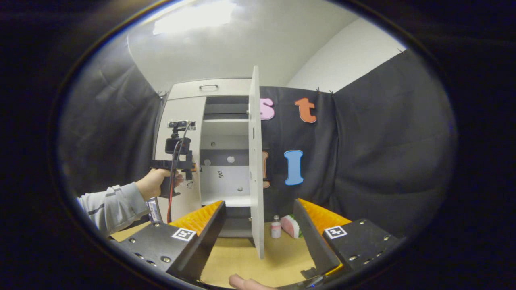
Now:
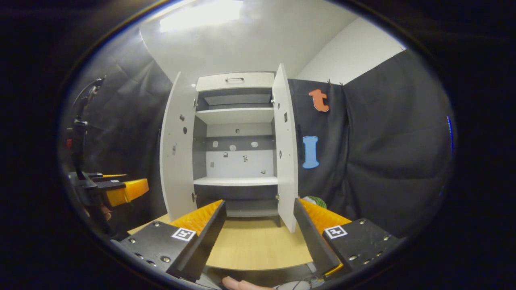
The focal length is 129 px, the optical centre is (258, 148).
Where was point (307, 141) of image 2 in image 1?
[290, 155]
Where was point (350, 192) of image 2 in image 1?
[339, 208]
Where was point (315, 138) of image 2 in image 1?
[299, 152]
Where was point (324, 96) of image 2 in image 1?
[311, 106]
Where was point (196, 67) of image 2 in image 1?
[184, 73]
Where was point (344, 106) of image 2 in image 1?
[333, 117]
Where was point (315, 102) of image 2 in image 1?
[301, 113]
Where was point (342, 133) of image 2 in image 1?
[330, 146]
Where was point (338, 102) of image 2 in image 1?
[327, 111]
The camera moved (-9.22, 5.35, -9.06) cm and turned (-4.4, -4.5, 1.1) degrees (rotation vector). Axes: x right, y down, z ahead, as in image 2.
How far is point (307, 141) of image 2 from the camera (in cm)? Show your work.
In image 1: (290, 155)
Lens distortion: small
Corrected for the turn = (290, 155) rotated by (4.4, 4.5, -1.1) degrees = (301, 144)
Parallax in x = 301 − 307 = -6 px, too small to triangulate
Depth ≈ 105.5 cm
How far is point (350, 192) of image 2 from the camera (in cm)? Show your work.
In image 1: (339, 208)
Lens distortion: too large to triangulate
Depth ≈ 97.3 cm
